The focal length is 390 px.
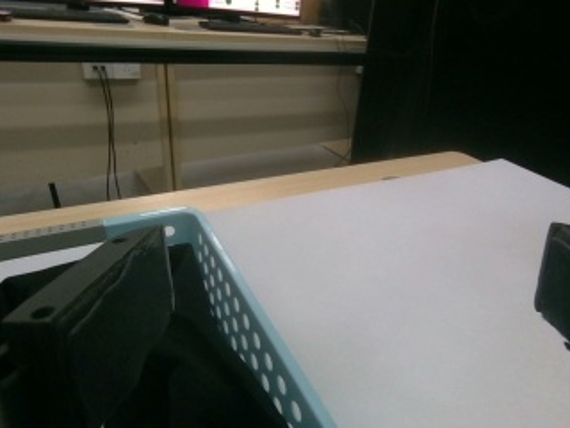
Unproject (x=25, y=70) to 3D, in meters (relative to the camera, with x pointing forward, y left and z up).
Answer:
(1.170, 0.746, 0.415)

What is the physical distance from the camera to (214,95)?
1492 millimetres

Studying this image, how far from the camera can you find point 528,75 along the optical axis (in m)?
1.082

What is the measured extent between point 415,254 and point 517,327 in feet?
0.397

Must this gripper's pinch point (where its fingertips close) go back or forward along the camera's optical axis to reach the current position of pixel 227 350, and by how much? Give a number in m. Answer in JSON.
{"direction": "forward", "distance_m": 0.082}

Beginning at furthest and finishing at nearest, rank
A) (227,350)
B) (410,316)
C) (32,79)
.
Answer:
(32,79) > (410,316) > (227,350)

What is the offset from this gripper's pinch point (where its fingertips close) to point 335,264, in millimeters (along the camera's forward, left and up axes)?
(274, -34, -44)

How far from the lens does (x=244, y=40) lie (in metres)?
1.229

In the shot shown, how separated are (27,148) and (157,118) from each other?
1.339 feet

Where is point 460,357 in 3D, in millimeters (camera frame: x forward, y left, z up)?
(293, -138, -113)

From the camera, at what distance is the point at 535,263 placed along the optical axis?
1.356ft

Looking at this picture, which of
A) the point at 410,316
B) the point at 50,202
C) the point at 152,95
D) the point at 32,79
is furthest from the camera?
the point at 50,202

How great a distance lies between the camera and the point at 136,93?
1352 mm

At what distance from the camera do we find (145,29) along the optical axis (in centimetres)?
130.4

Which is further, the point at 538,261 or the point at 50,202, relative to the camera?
the point at 50,202

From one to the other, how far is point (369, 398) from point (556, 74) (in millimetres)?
1139

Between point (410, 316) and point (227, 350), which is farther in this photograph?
point (410, 316)

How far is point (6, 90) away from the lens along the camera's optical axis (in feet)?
3.834

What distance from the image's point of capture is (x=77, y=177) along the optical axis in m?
1.384

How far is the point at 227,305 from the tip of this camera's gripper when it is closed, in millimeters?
152

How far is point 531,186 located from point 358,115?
1044 millimetres

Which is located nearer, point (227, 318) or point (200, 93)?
point (227, 318)

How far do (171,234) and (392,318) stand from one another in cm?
19.4

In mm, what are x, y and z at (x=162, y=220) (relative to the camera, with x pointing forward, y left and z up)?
(287, 87, -5)

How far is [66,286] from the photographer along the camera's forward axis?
6.8cm

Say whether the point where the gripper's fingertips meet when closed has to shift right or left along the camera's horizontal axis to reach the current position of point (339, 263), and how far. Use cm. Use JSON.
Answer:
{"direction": "right", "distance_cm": 3.8}

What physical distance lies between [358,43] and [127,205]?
1.350 meters
